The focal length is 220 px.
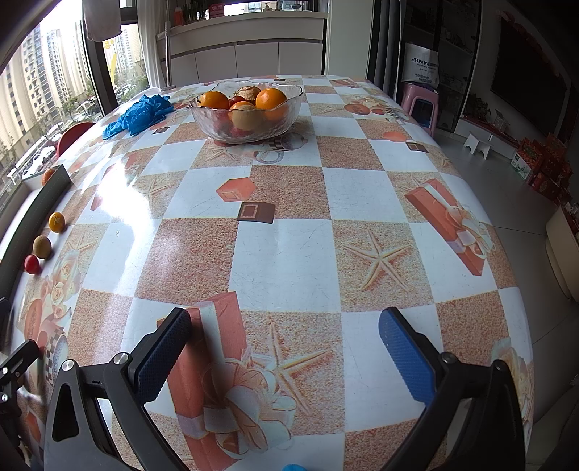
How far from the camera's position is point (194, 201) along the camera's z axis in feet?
0.54

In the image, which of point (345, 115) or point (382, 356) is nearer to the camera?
point (382, 356)

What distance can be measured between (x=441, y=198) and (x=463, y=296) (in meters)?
0.09

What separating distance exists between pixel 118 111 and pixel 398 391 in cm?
75.8

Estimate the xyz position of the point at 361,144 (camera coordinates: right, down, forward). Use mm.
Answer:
(79, -101, 223)

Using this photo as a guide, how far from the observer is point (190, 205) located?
0.16 metres

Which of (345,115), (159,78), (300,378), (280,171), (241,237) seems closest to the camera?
(300,378)

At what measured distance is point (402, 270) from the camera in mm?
127

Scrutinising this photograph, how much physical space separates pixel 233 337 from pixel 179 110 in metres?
0.39

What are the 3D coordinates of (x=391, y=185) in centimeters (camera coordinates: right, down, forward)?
(8.9, -4.5, 17.7)

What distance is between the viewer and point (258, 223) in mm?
150

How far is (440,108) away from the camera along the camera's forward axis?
1.42m

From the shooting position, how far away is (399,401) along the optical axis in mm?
79

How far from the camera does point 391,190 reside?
6.82 inches

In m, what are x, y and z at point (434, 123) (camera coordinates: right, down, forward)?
(1.080, -0.846, 1.248)

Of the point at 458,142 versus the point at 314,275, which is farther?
the point at 458,142

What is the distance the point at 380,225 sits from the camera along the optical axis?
0.489ft

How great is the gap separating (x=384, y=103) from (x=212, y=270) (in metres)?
0.38

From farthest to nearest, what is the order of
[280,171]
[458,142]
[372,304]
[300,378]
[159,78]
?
[458,142] → [159,78] → [280,171] → [372,304] → [300,378]

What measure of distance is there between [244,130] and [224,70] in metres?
1.47

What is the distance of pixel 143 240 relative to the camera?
0.14m

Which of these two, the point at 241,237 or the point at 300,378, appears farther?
the point at 241,237

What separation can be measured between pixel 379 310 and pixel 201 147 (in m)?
0.23
